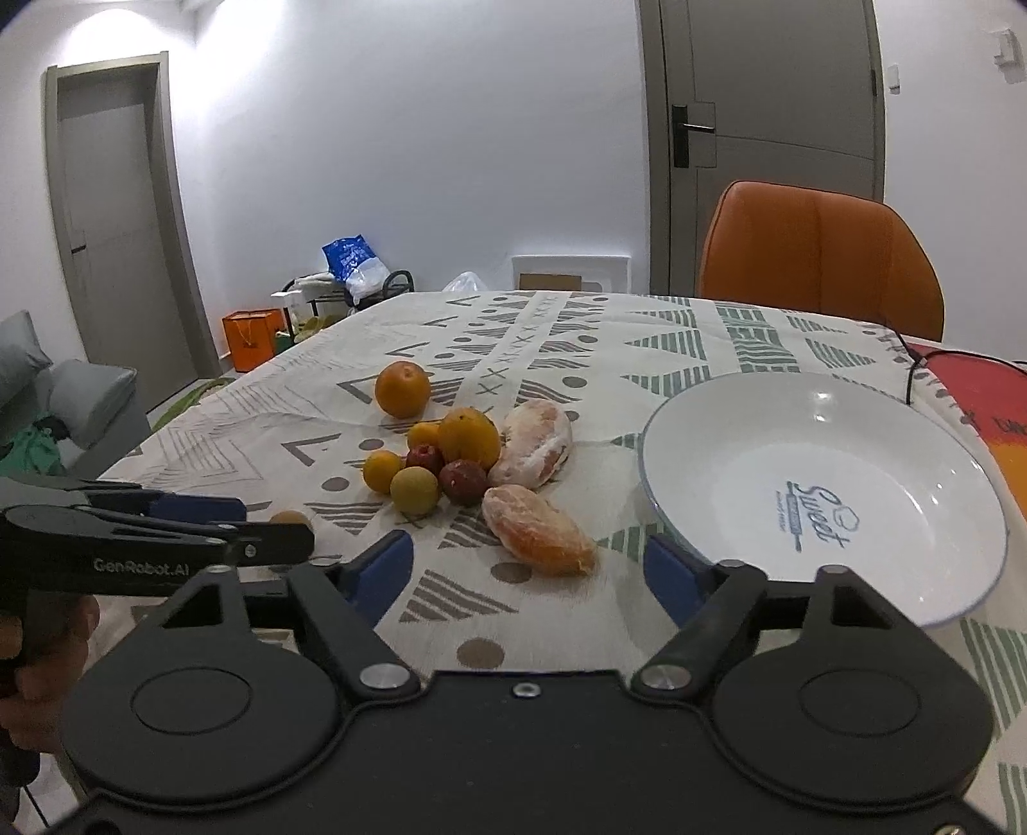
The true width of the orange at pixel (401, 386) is 4cm.
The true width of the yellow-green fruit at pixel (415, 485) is 3cm.
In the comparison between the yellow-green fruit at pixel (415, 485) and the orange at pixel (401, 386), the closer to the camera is the yellow-green fruit.
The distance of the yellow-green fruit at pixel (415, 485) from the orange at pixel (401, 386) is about 11cm.
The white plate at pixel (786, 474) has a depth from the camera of 25cm.
